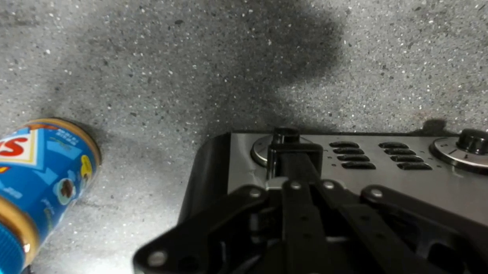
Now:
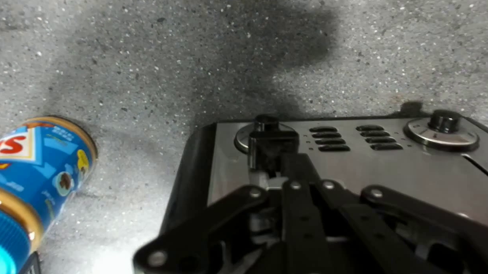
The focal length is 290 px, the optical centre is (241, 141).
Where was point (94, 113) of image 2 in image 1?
[101, 117]
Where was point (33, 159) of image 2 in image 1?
[34, 163]
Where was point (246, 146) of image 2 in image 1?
[265, 159]
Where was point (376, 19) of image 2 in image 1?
[403, 32]
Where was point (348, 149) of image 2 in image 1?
[373, 167]
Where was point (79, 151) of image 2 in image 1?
[83, 157]
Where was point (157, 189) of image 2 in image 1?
[162, 201]
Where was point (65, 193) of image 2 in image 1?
[66, 201]
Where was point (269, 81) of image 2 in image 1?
[288, 91]
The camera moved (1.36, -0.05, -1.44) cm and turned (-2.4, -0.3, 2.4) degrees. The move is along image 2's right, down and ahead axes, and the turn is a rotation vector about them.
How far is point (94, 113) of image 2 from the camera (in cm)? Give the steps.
Same point in image 1: (101, 117)
Lens distortion: small
Without the rotation = (101, 117) rotated by (2.4, 0.3, -2.4) degrees = (101, 111)
Disparity in x = 101 - 94 = 7 px, too small to triangulate
Estimated depth ≈ 26.1 cm
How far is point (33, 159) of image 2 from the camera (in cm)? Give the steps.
Same point in image 1: (34, 163)
Lens distortion: small
Without the rotation = (34, 163) rotated by (2.4, 0.3, -2.4) degrees = (38, 159)
Disparity in x = 38 - 33 = 5 px, too small to triangulate
Estimated depth ≈ 21.2 cm
